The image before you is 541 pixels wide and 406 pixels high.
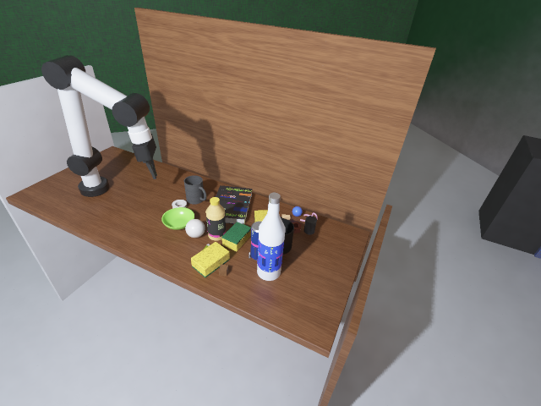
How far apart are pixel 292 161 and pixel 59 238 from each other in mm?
1186

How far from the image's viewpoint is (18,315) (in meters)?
1.541

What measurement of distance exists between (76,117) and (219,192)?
22.24 inches

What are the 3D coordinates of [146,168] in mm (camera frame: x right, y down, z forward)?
(-577, -160, 1445)

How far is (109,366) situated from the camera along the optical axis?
4.499 ft

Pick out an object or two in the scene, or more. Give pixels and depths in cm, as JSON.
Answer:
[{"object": "bottle", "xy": [215, 220], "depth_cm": 104.0}, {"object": "ball", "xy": [194, 228], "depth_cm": 106.0}, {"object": "bowl", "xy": [177, 217], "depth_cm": 117.6}, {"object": "sponge", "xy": [210, 259], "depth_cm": 97.3}]

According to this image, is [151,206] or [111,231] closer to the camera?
[111,231]

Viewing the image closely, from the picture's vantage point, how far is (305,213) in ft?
4.083

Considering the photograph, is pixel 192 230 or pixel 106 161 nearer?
pixel 192 230

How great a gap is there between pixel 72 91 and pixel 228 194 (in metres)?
0.636

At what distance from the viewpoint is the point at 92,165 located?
1196 mm

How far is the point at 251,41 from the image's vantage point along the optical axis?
1330 mm

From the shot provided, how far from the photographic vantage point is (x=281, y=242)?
887 millimetres

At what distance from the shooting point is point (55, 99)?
1277 mm

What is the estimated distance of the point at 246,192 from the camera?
129.0cm

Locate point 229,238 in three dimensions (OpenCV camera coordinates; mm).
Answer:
(-139, 119, 1053)

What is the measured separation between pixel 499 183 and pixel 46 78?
103.68 inches

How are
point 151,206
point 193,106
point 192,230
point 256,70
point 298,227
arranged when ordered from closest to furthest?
point 192,230 → point 298,227 → point 151,206 → point 256,70 → point 193,106
